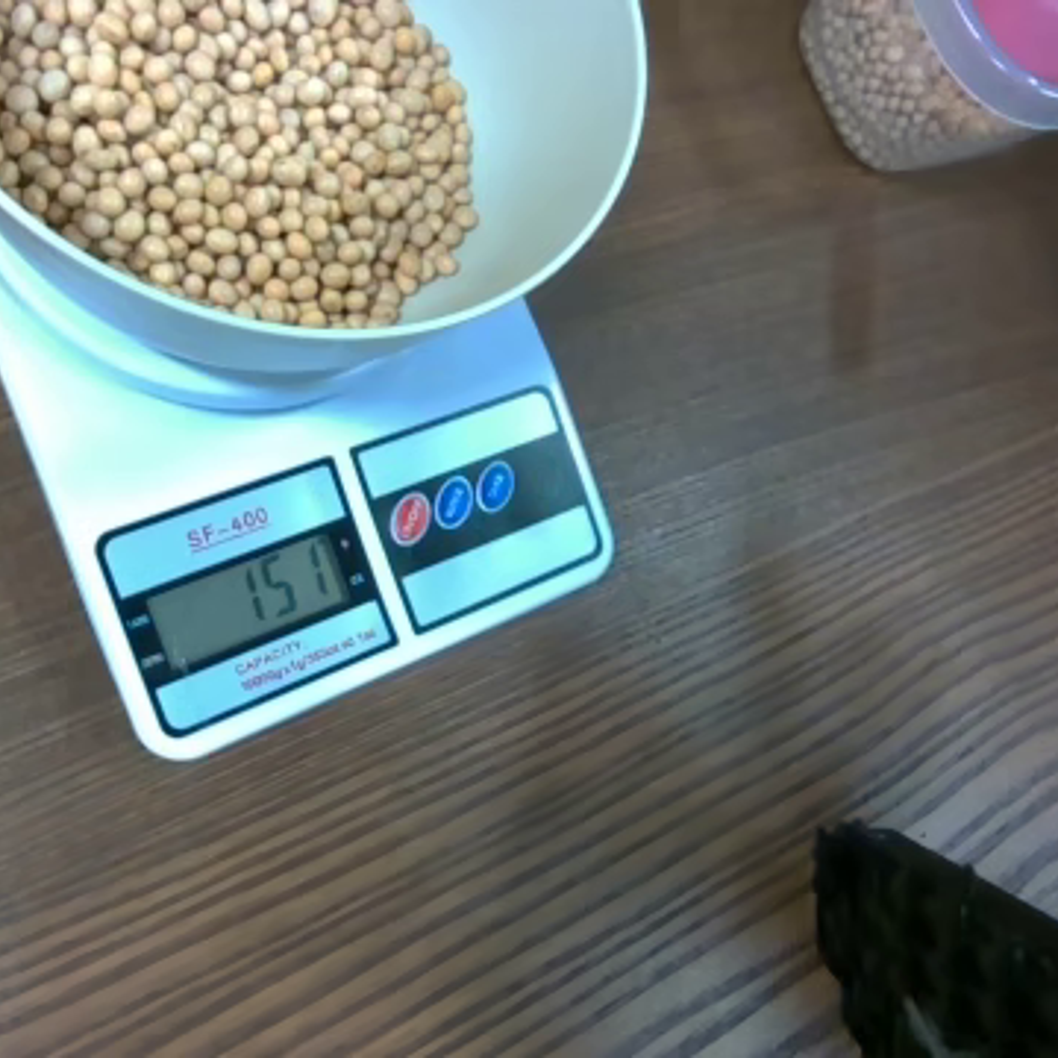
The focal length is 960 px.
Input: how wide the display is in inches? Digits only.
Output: 0.8
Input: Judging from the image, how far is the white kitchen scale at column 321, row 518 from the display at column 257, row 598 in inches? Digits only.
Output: 1.1
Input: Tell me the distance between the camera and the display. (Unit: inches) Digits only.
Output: 10.1
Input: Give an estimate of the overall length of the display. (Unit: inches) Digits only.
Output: 2.0
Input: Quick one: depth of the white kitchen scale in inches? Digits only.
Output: 10.3
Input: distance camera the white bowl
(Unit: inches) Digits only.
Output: 9.7
